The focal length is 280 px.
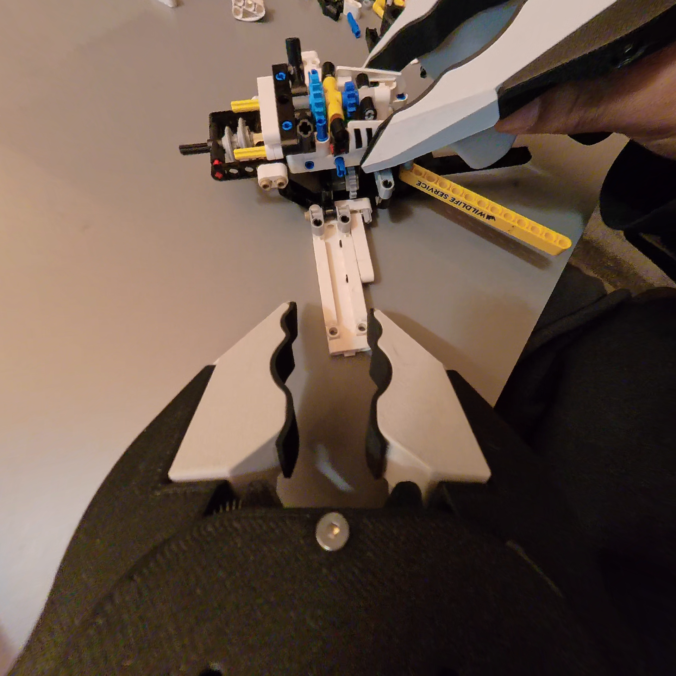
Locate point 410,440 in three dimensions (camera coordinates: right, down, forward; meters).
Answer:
(0.018, 0.025, 0.070)

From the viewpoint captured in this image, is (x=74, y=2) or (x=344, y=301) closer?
(x=344, y=301)

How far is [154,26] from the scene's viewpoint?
0.698 ft

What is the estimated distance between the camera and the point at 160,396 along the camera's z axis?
0.462 ft

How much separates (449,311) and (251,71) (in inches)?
9.13

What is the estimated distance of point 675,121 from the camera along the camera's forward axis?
118mm

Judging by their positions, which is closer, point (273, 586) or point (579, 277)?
point (273, 586)

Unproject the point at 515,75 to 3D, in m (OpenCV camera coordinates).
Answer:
(0.066, -0.098, 0.106)

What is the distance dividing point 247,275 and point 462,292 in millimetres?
136

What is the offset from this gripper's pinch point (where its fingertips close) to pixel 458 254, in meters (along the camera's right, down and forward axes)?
(0.082, -0.043, 0.041)

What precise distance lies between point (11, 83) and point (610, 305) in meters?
0.492

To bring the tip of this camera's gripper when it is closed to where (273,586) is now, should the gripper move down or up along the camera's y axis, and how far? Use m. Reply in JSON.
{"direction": "down", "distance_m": 0.053}

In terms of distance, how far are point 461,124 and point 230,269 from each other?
0.441 ft

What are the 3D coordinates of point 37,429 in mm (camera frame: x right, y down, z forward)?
(-137, 42, 129)

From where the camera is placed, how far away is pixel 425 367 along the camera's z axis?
3.72 inches

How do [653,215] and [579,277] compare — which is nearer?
[653,215]

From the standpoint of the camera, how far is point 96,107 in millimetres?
184

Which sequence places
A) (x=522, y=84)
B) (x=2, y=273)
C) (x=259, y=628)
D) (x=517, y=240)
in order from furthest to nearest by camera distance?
(x=517, y=240) → (x=2, y=273) → (x=522, y=84) → (x=259, y=628)

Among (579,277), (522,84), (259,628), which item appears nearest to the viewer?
(259,628)

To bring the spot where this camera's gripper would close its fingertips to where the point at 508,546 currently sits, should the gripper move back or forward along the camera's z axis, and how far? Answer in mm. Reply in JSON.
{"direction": "back", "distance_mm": 101}

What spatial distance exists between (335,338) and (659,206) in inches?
8.08

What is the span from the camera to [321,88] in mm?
134

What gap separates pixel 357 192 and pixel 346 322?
84mm

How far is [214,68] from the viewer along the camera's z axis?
0.687 ft

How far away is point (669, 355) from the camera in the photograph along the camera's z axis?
0.168 meters

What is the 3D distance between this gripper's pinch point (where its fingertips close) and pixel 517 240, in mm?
150

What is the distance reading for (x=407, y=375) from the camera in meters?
0.091
